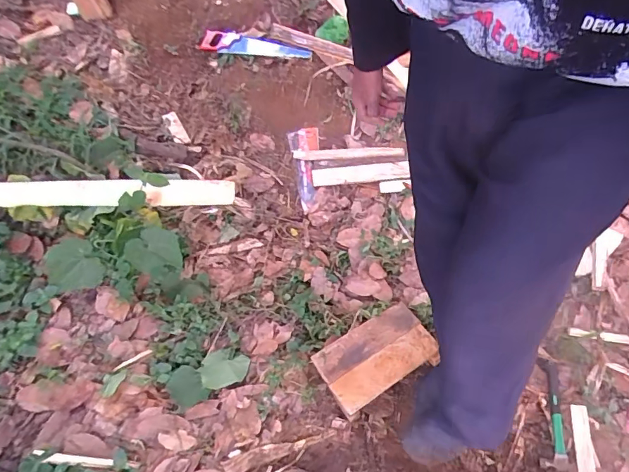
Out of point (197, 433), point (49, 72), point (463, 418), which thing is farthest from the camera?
point (49, 72)

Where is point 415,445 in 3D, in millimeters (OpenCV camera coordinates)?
(222, 453, 931)

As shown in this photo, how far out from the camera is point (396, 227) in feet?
4.473

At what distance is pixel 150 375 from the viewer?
1173 millimetres

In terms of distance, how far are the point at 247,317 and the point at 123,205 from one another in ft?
1.798

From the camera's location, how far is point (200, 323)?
1.231 meters

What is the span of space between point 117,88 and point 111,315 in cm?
90.9

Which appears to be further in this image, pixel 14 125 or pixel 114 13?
pixel 114 13

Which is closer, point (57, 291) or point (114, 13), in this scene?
point (57, 291)

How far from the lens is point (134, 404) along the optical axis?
44.69 inches

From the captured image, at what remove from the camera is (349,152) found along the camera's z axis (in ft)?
5.030

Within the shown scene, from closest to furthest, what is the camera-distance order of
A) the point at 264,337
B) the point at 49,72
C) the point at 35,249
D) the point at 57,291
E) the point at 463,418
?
the point at 463,418 → the point at 264,337 → the point at 57,291 → the point at 35,249 → the point at 49,72

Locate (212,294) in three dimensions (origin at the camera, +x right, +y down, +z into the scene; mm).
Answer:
(-289, 171, 1313)

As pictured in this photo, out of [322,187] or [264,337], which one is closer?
[264,337]

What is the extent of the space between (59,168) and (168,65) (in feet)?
1.927

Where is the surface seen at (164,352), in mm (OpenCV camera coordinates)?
(-390, 310, 1212)

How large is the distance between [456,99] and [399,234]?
2.739 ft

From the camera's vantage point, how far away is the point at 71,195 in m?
1.486

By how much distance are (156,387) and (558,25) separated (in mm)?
1157

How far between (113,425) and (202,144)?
897 mm

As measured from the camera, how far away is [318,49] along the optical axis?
1605mm

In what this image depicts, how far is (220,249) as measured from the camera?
1407 millimetres

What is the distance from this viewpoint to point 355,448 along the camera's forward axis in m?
0.994
